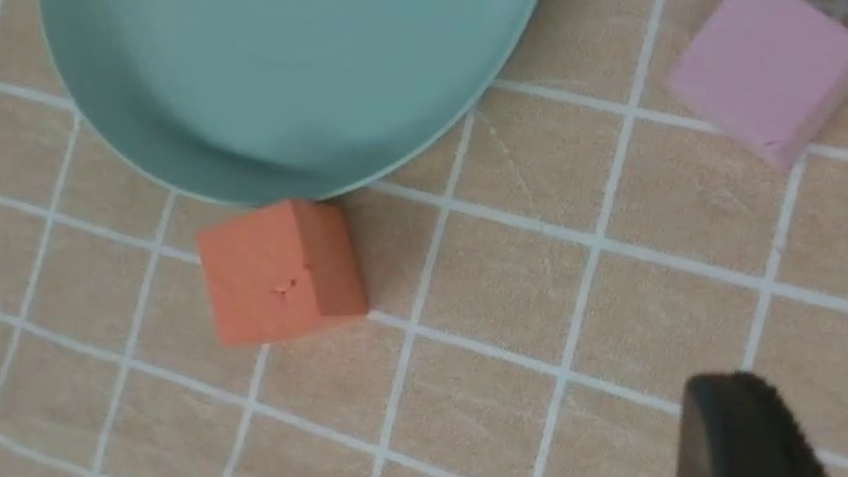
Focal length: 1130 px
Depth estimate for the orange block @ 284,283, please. Approximately 32.9 cm
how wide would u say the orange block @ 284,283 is Approximately 4.6 cm
